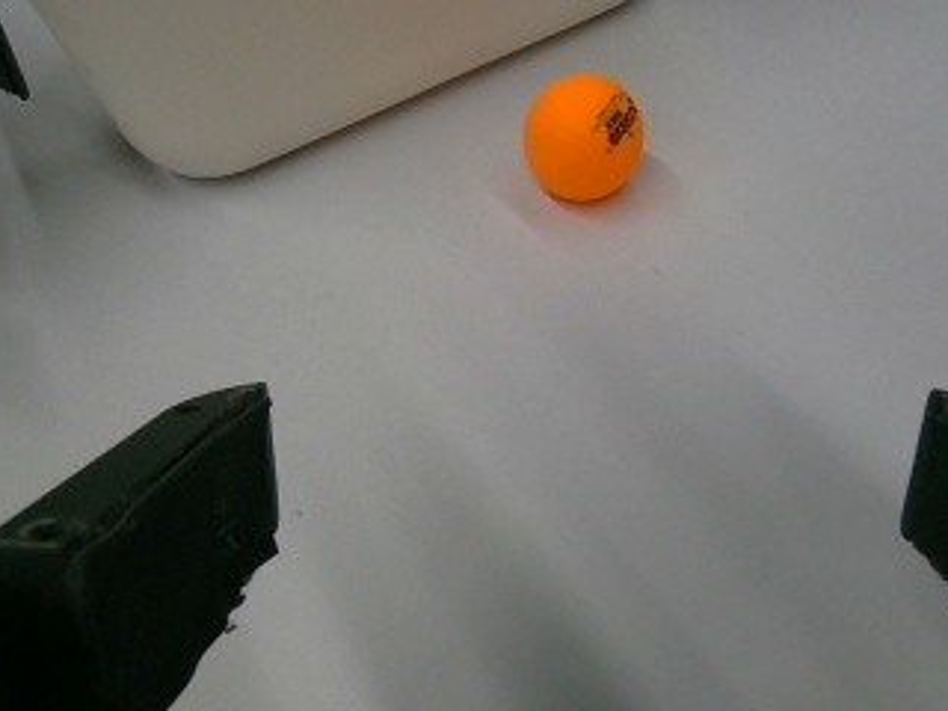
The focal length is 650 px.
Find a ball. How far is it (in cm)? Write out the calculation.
Location: (582, 122)
Endpoints: (585, 72), (585, 199)
Size in pixels = 199 - 72 = 127 px
Actual size ~ 4.0 cm
Depth = focal length * actual size / size in pixels = 650 * 4.0 / 127 = 20.5 cm
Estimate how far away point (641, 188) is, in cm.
23.0
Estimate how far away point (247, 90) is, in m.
0.219
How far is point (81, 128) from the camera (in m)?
0.273
